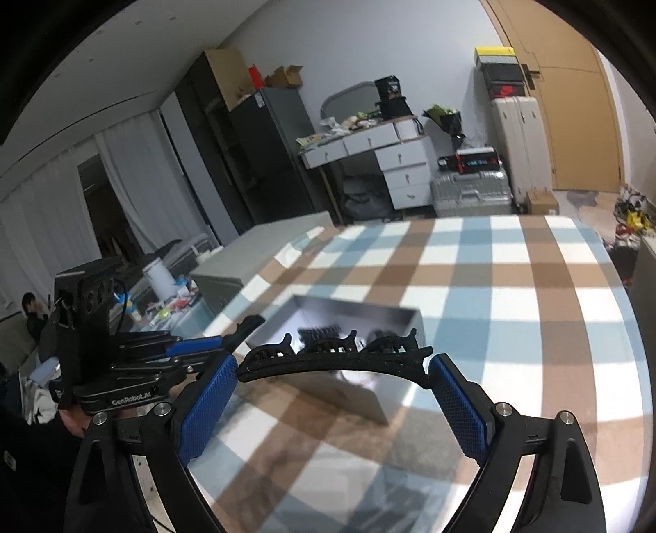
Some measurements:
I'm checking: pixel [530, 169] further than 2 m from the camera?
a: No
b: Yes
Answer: a
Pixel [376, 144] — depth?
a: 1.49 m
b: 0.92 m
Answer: a
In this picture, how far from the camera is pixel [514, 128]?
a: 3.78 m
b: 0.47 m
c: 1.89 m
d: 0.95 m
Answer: d
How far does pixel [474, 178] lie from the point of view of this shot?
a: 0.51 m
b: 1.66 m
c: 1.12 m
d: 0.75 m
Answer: c
